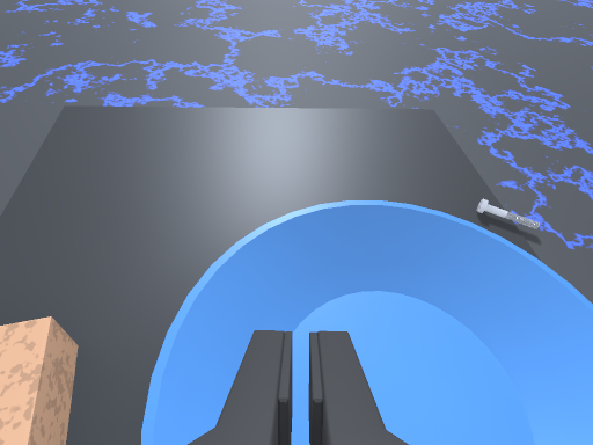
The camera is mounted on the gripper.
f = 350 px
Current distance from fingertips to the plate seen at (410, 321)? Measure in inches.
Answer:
2.6 inches
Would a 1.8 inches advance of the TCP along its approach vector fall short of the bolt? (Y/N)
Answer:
Y
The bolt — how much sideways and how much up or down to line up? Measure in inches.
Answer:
right 4.3 inches / up 1.1 inches
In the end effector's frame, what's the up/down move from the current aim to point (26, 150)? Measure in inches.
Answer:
up 2.4 inches
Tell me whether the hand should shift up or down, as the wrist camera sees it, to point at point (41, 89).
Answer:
up
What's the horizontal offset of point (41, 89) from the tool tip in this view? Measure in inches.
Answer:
left 7.0 inches
